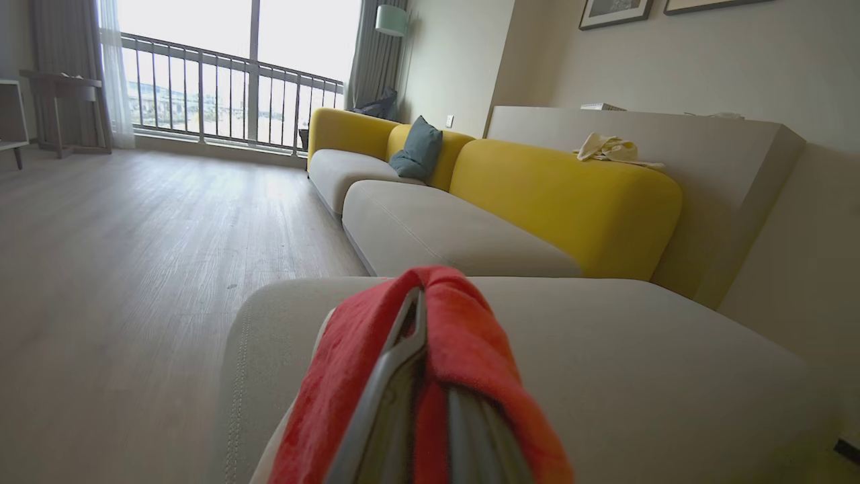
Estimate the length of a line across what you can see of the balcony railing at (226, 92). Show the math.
True span ≈ 76.9 cm
Edges: (217, 139), (235, 56)
Span in pixels = sqrt((235 - 217)^2 + (139 - 56)^2) = 85 px
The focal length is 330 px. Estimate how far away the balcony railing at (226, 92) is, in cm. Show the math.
Depth = focal length * true span / span in pixels = 330 * 76.9 / 85 = 298.6 cm
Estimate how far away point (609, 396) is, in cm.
41.6
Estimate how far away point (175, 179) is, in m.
2.19
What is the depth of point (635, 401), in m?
0.42
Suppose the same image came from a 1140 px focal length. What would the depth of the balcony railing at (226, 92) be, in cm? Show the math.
Depth = focal length * true span / span in pixels = 1140 * 76.9 / 85 = 1031.4 cm
